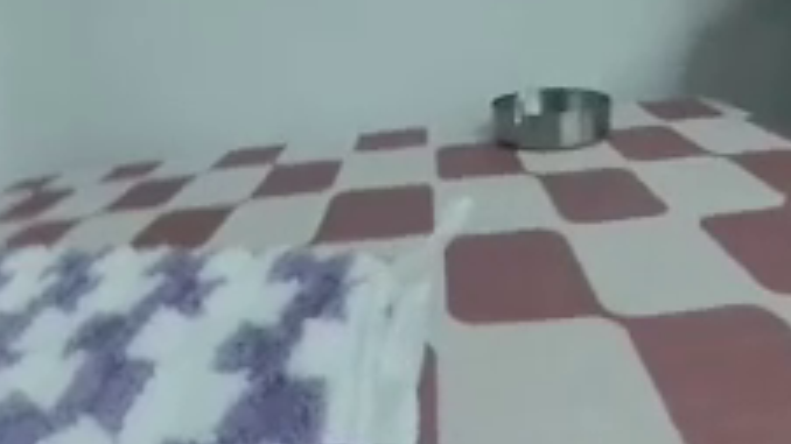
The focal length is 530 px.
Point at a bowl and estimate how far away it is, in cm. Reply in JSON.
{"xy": [551, 120], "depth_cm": 39.4}
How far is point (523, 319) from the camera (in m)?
0.207
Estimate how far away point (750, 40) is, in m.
0.496
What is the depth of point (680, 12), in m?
0.497
